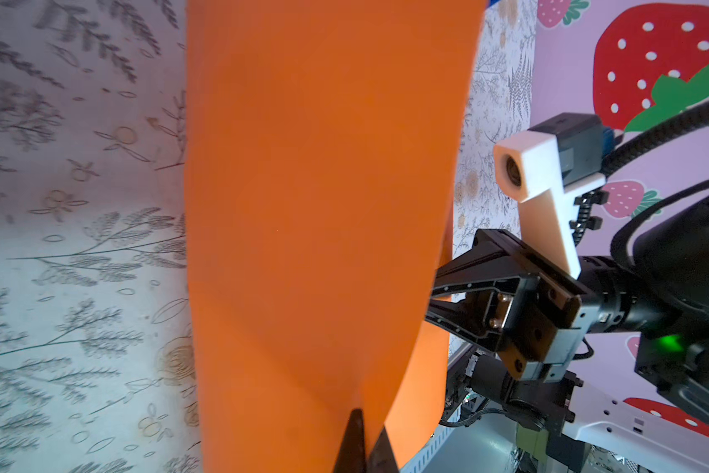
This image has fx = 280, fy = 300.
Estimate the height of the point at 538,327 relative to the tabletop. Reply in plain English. Measured up from the tabletop, the point at 538,327 is at 15.5 centimeters.
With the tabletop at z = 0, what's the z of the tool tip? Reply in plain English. The tool tip's height over the tabletop is 13.9 centimeters.
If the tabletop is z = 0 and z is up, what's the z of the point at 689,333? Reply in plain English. Measured up from the tabletop, the point at 689,333 is at 22.5 centimeters.
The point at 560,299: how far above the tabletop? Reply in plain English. Measured up from the tabletop, the point at 560,299 is at 16.4 centimeters.
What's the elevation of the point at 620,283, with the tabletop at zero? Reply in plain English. Relative to the tabletop, the height of the point at 620,283 is 18.7 centimeters.
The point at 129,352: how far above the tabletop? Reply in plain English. Measured up from the tabletop, the point at 129,352 is at 0.0 centimeters.
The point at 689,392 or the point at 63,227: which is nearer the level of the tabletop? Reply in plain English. Of the point at 689,392 and the point at 63,227, the point at 63,227 is lower.
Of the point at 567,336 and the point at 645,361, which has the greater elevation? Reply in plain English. The one that's higher is the point at 645,361.
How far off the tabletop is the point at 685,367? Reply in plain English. Measured up from the tabletop, the point at 685,367 is at 22.7 centimeters.
